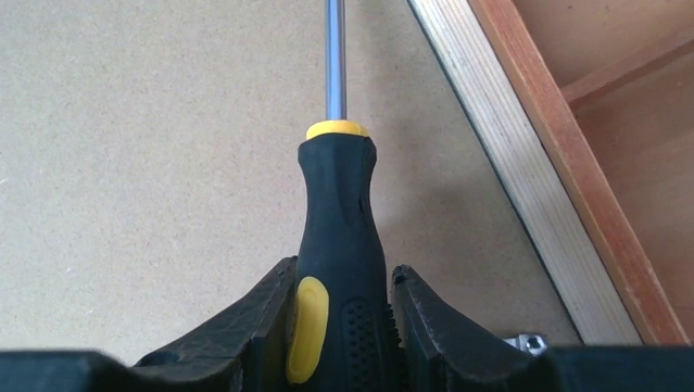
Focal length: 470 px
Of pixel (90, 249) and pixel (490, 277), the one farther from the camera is pixel (90, 249).
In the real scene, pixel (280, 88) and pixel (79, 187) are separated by 103 mm, point to point.
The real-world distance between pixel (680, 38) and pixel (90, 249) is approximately 231 mm.
